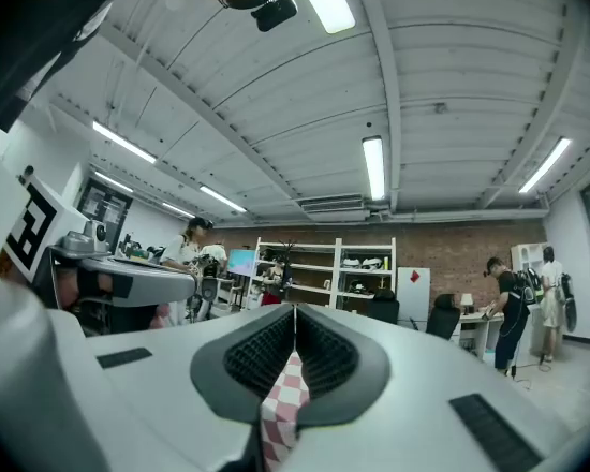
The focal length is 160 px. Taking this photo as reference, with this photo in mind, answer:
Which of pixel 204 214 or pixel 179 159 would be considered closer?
pixel 179 159

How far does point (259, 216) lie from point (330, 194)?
265.8 cm

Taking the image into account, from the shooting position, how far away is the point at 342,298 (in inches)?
121.65

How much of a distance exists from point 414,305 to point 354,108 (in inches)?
113.32

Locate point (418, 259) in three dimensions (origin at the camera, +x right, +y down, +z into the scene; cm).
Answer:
(246.6, 49.7, 275.6)

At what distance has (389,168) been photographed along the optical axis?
214.3cm

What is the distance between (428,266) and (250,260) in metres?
4.146

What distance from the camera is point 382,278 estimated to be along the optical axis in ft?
8.588

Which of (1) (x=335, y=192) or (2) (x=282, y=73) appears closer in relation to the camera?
(2) (x=282, y=73)

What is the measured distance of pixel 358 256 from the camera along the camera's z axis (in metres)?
3.393

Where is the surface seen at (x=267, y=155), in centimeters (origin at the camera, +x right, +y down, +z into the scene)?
(-44.1, -128.3, 236.6)

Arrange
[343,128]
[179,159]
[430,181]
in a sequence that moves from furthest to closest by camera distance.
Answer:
1. [179,159]
2. [430,181]
3. [343,128]

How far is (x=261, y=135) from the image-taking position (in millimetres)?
1983

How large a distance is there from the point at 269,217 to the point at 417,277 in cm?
405.2

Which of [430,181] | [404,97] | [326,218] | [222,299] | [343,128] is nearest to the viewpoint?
[404,97]

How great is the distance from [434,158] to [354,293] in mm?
2483

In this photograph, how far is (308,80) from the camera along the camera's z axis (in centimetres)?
117.0

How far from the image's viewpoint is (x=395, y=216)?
9.389ft

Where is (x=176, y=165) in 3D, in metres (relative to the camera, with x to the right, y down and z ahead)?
(-2.554, -1.464, 2.830)

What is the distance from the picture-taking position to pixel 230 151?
2.344 metres

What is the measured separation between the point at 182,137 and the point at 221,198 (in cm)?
149.8

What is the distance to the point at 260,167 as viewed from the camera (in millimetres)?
2437

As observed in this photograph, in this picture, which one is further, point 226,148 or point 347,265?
point 347,265
